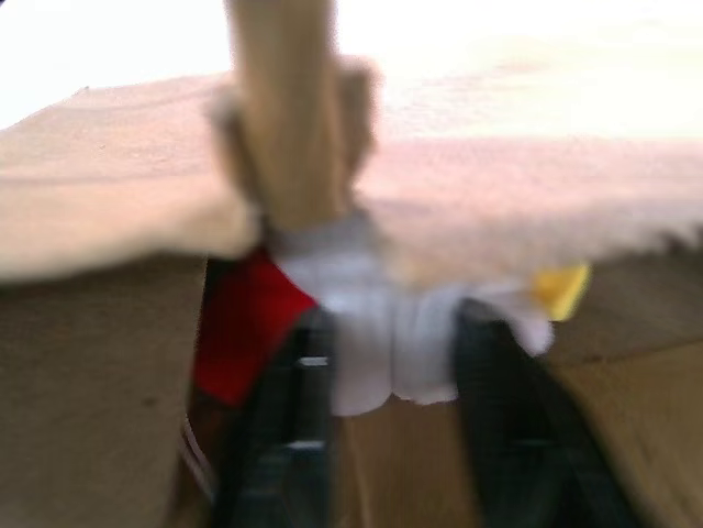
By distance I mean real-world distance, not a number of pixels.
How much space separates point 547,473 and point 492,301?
41mm

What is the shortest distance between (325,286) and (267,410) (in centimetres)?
3.4

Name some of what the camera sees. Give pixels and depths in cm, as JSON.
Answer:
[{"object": "white plush toy", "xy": [374, 331], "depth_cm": 9.8}]

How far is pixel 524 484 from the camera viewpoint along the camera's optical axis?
0.07 metres

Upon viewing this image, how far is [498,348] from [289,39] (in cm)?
6.4

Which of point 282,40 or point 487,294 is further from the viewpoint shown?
point 487,294

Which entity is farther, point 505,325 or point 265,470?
point 505,325

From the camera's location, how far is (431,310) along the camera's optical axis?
9.4 centimetres

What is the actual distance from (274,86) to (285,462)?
58 mm

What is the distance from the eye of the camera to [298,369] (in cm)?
7.6

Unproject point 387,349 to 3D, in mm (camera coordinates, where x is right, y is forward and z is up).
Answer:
(10, 100, -20)

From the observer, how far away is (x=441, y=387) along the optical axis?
0.11 m

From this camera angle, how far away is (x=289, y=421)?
6.8 centimetres

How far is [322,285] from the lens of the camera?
9.7cm

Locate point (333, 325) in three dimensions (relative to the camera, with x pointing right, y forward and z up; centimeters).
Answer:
(-0.2, 8.6, -1.2)

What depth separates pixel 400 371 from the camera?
0.11 m

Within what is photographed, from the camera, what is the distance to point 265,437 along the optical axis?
0.07m
